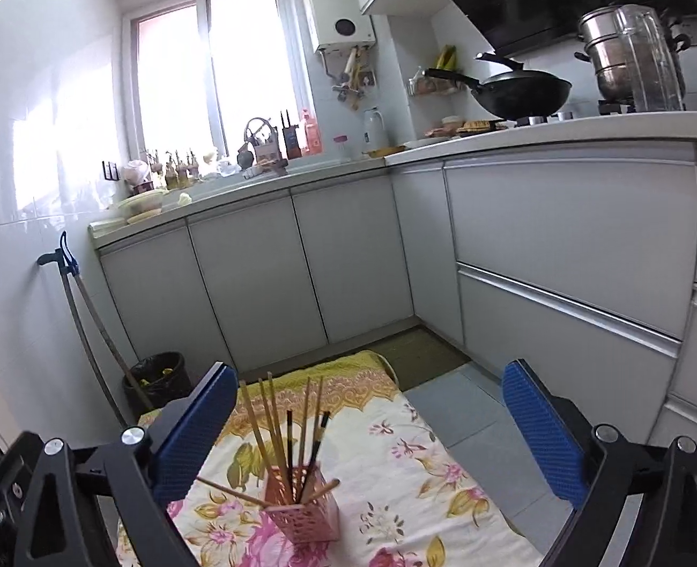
**Question:** Estimate the camera's range to the point at (143,406). (in cm) Leave out the unit.
**Answer:** 89.2

**Question:** How far is the floral tablecloth at (403,455) located from the wok at (521,95)? (in cm) Leave out the unit.
**Answer:** 93.8

**Question:** Report the point-to-point distance between the pink perforated holder at (304,514) and the point at (543,39). (in cm) Leave out the unit.
**Answer:** 144.4

**Question:** How far away does the pink perforated holder at (304,514) sit from the point where this was shot? (in cm) Leave out the unit.
**Answer:** 32.7

